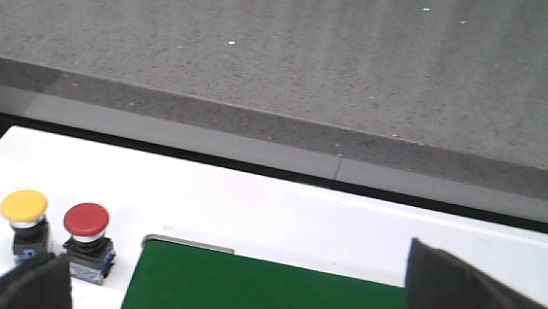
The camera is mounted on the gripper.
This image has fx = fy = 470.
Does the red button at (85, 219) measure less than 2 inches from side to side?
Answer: Yes.
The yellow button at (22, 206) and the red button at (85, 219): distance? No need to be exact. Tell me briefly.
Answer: ~2 inches
